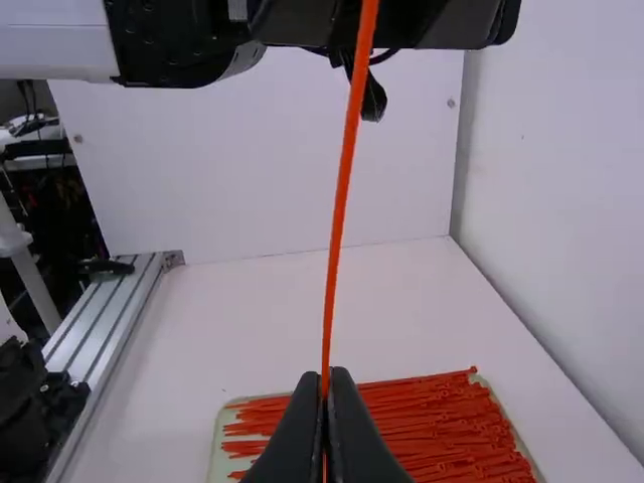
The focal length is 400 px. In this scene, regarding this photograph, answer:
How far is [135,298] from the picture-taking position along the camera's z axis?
72.4cm

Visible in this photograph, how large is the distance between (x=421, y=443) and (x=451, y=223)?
0.569 metres

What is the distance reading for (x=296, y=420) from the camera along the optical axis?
6.8 centimetres

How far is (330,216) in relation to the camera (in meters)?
0.870

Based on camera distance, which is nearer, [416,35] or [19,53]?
[416,35]

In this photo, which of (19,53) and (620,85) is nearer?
(19,53)

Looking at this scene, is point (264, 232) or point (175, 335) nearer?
point (175, 335)

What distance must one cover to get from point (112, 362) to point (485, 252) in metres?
0.710

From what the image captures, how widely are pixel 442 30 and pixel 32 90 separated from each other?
2.021 metres

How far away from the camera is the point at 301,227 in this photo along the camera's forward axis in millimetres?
875

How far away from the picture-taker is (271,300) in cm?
75.1

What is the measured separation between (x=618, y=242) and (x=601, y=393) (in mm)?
207

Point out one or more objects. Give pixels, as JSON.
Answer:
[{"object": "red cable tie", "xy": [343, 201]}]

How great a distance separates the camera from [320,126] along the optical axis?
2.553 feet

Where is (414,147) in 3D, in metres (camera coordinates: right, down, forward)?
(0.189, -0.206, 0.821)

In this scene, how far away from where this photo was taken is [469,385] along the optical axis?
0.541m

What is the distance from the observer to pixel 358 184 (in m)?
0.844

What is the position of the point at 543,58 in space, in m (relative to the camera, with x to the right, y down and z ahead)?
(0.328, -0.278, 0.580)
